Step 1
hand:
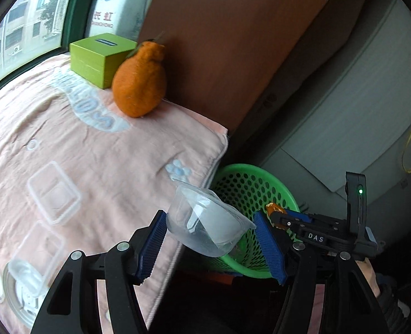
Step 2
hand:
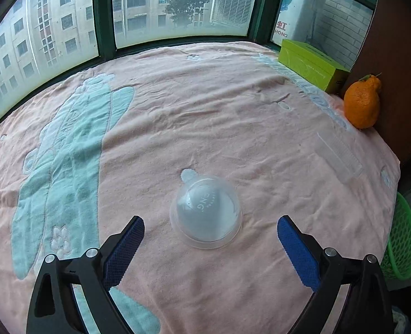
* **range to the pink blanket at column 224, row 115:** 243 mm
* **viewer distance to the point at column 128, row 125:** 217 mm
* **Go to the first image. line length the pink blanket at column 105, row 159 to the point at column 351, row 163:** 794 mm
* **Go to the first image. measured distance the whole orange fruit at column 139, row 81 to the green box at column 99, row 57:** 157 mm
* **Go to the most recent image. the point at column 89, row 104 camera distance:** 249 mm
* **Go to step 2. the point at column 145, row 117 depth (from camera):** 228 mm
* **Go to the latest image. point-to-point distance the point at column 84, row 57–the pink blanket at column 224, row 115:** 490 mm
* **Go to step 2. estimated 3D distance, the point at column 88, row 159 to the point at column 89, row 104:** 143 mm
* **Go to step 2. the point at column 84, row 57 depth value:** 340 mm
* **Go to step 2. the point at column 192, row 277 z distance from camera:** 122 mm
